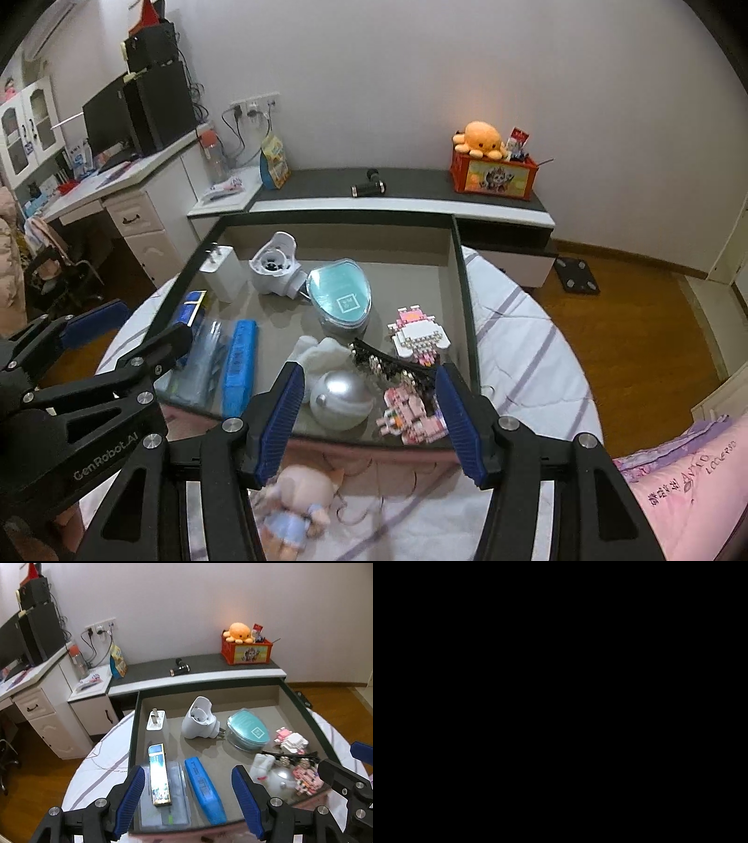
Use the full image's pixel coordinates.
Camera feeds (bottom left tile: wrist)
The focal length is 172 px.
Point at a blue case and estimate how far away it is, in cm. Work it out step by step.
Pixel: (204, 791)
Edges: (195, 796), (214, 786)
Apparent size = √((214 - 195)² + (796 - 786)²) = 21 px
Physical size ≈ 2.7 cm
Depth = focal length × physical size / apparent size = 172 × 2.7 / 21 = 22.1 cm
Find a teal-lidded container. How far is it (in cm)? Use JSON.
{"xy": [247, 730], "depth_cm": 24.2}
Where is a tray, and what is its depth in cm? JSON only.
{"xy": [134, 752], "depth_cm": 21.7}
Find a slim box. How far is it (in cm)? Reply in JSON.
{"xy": [158, 777], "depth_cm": 18.6}
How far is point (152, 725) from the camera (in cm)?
24.2
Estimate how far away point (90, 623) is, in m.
0.925
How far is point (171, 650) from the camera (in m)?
1.187
